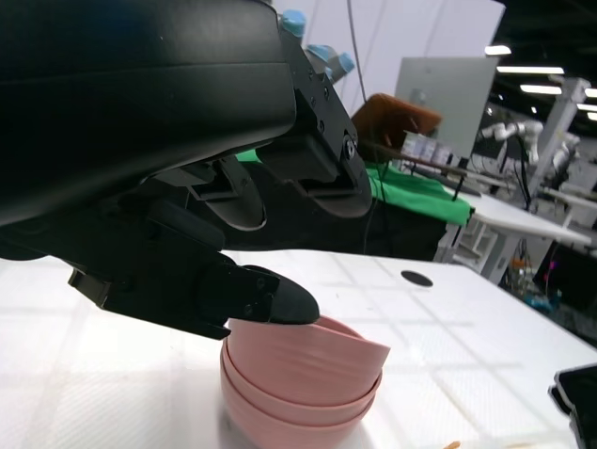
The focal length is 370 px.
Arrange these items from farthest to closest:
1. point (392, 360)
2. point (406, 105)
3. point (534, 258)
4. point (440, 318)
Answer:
1. point (534, 258)
2. point (406, 105)
3. point (440, 318)
4. point (392, 360)

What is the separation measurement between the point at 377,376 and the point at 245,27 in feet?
0.735

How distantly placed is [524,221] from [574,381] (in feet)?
4.888

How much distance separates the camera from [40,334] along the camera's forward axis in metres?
0.312

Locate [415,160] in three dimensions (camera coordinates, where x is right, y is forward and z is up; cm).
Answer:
(32.2, 102.5, 17.7)

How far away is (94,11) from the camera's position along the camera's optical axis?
60mm

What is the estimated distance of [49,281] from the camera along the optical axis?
382 millimetres

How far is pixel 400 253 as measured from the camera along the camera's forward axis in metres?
1.084

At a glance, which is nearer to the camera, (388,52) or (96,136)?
(96,136)

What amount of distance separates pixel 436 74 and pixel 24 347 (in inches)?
67.54

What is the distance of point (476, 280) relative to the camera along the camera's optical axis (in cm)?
73.4

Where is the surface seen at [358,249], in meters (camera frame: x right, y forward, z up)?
(0.164, 1.016, -0.069)

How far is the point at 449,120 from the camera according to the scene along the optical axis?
150.2 centimetres

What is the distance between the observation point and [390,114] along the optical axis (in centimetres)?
112.8

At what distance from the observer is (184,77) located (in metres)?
0.068

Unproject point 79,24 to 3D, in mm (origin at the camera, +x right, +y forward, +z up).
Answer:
(-34, 58, 31)

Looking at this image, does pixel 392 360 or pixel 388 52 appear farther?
pixel 388 52

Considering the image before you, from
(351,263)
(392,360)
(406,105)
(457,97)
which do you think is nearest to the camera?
(392,360)

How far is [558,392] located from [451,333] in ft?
0.985

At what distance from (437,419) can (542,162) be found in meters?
3.774

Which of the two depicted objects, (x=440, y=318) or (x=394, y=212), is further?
(x=394, y=212)

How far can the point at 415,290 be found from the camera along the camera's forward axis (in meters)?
0.608
